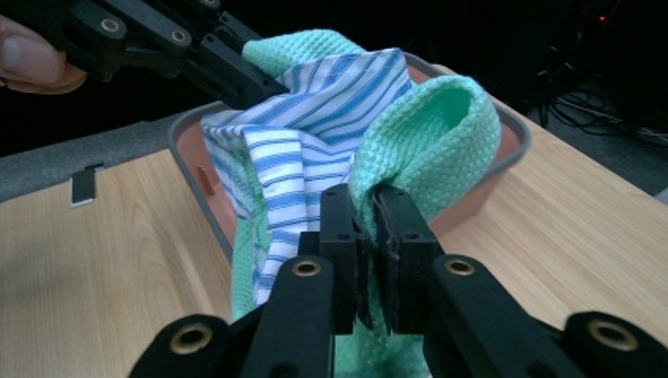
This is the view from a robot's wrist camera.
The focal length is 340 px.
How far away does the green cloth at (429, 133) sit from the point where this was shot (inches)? Approximately 3.9 in.
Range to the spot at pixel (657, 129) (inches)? About 58.3 in from the camera.
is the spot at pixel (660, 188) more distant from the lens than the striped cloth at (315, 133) Yep
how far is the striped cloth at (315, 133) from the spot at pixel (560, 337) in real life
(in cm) Approximately 10.4 cm.
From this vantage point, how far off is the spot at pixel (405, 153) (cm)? Roughly 9.8 cm from the viewpoint.
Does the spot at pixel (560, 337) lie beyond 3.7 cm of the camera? Yep
